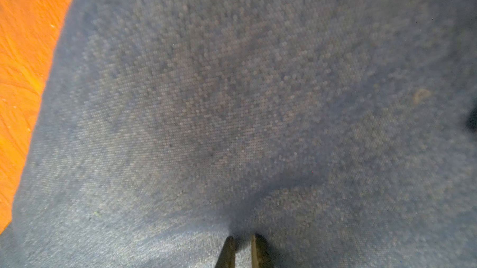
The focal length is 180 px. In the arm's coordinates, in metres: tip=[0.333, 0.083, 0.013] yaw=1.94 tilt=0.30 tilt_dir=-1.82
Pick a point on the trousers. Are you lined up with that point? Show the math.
Trousers: at (247, 113)
Spot straight below the gripper: (242, 246)
Gap right in the picture ≈ 0.003 m
Gap up in the picture ≈ 0.065 m
Picture right, in the arm's axes = (cos(yaw), sin(yaw)) = (cos(1.94), sin(1.94)) = (-0.361, 0.933)
Picture up, in the arm's axes = (-sin(yaw), cos(yaw)) = (-0.933, -0.361)
Move = gap right × picture right + gap up × picture up = 0.003 × (-0.361, 0.933) + 0.065 × (-0.933, -0.361) = (-0.062, -0.021) m
Goal = tip + move = (0.333, 0.083) + (-0.062, -0.021) = (0.271, 0.062) m
Distance to move = √((-0.062)² + (-0.021)²) = 0.065 m
Lined up (within 0.02 m)? 0.065 ≥ 0.02, so no
